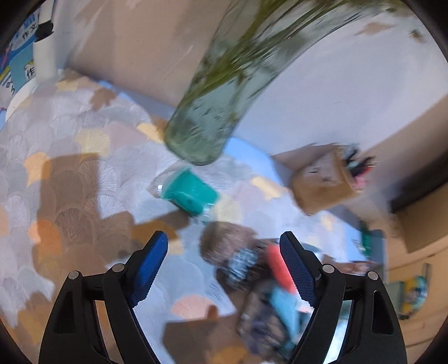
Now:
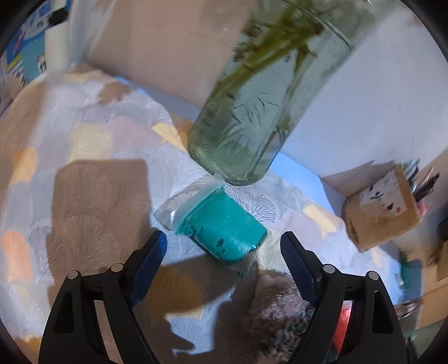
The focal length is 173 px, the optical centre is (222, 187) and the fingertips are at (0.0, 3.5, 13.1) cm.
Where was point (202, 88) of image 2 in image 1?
[173, 91]
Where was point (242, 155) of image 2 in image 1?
[202, 144]
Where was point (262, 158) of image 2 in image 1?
[217, 143]
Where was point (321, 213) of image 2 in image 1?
[266, 183]
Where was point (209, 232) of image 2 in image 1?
[182, 196]
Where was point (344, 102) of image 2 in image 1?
[286, 98]
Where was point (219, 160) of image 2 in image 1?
[187, 148]
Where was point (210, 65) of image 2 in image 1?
[180, 75]
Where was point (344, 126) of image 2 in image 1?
[286, 116]
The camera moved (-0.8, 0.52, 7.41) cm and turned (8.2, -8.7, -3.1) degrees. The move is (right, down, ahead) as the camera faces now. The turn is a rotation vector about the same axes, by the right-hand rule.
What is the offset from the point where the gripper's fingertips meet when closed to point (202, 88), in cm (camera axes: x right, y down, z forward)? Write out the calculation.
In image 1: (173, 91)
Lens distortion: too large to triangulate
Depth ≈ 18.9 cm
Right of the camera ≈ -2.5 cm
Down from the camera ≈ -12.4 cm
Offset = (right, down, depth) - fingertips = (-2.5, -12.4, 18.9) - (0.0, 3.5, 13.1) = (-2.5, -15.9, 5.8) cm
Between the fingers? no
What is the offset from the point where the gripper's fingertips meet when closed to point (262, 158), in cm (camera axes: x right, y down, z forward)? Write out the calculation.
In image 1: (217, 143)
Lens distortion: too large to triangulate
Depth ≈ 15.2 cm
Right of the camera = (x - centre x) * depth / focal length = (262 - 222) * 15.2 / 173 = 3.5 cm
Down from the camera = (y - centre y) * depth / focal length = (158 - 187) * 15.2 / 173 = -2.5 cm
Offset = (right, down, depth) - fingertips = (3.5, -2.5, 15.2) - (0.0, 3.5, 13.1) = (3.5, -6.0, 2.1) cm
Between the fingers? no
